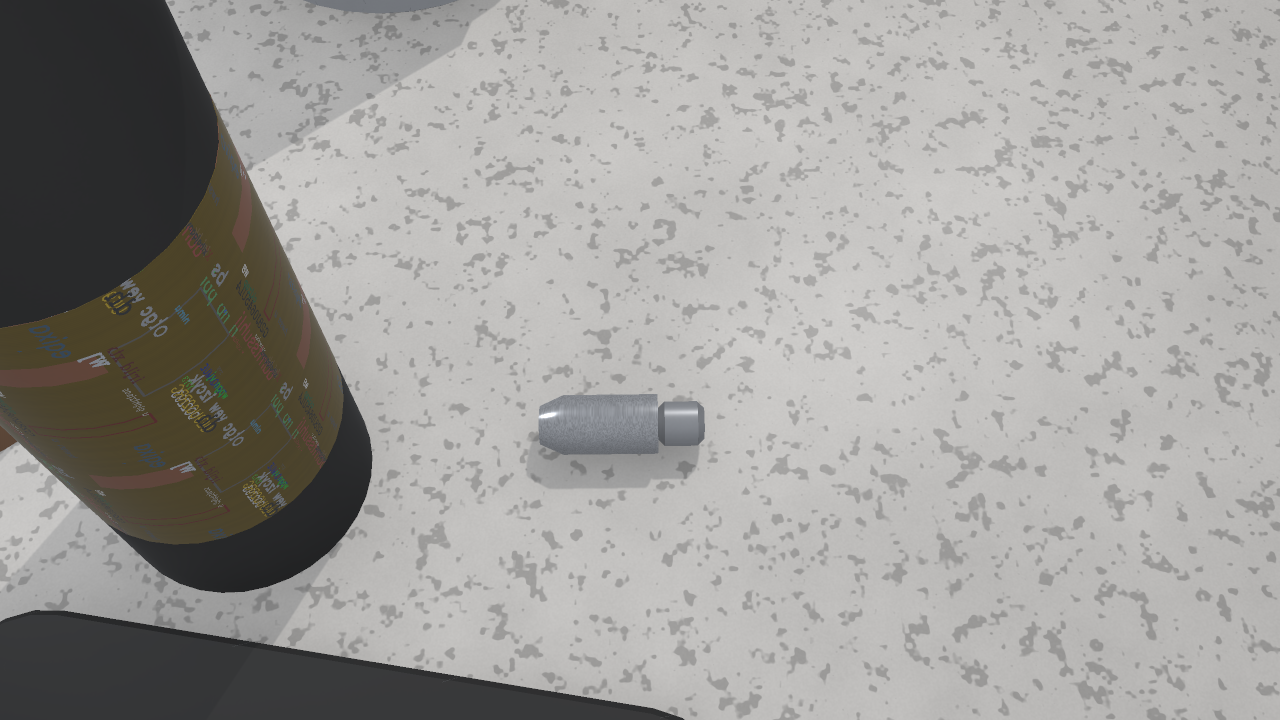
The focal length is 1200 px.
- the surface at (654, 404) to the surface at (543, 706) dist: 9.2 cm
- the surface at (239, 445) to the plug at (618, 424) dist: 11.3 cm
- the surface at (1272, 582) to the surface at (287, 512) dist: 28.0 cm
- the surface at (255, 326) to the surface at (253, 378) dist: 1.4 cm
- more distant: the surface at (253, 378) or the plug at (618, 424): The plug at (618, 424)
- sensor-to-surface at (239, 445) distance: 28.6 cm
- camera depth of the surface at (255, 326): 26.7 cm
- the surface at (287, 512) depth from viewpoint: 32.3 cm
